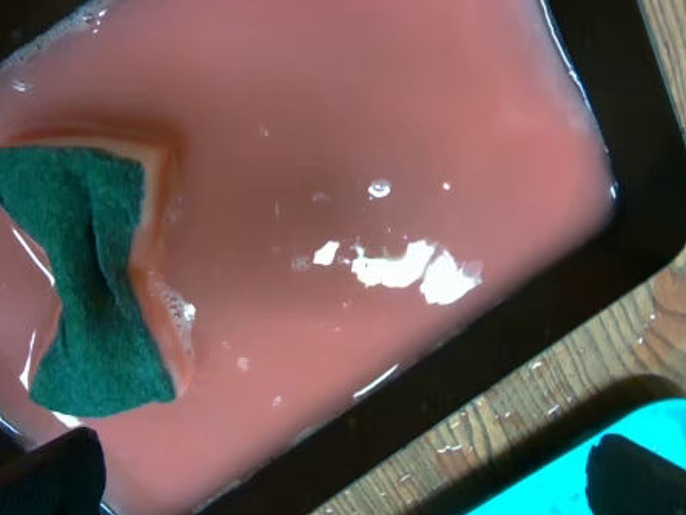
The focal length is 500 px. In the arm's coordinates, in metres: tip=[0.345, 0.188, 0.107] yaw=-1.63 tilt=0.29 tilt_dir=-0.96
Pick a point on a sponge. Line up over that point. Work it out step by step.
Sponge: at (65, 190)
Going straight down, the gripper lands at: (282, 289)
Error right in the image ≈ -0.061 m
Error up in the image ≈ 0.043 m
Image right, in the arm's axes = (cos(yaw), sin(yaw)) = (cos(-1.63), sin(-1.63)) = (-0.059, -0.998)
Image up, in the arm's axes = (-sin(yaw), cos(yaw)) = (0.998, -0.059)
Move = error right * image right + error up * image up = -0.061 * (-0.059, -0.998) + 0.043 * (0.998, -0.059) = (0.047, 0.058) m
Goal = tip + move = (0.345, 0.188) + (0.047, 0.058) = (0.392, 0.246) m
Length of the move = sqrt(0.047^2 + 0.058^2) = 0.075 m
Lined up to begin with (within 0.02 m)? 0.075 >= 0.02, so no
